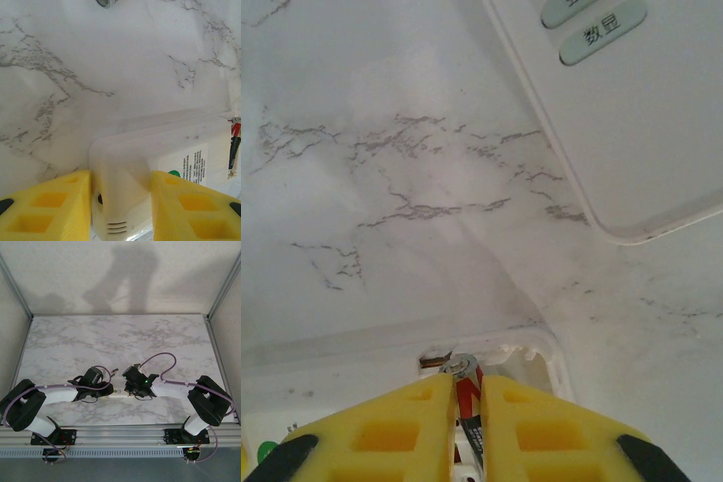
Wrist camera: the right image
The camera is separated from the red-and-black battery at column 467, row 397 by 9.5 centimetres.
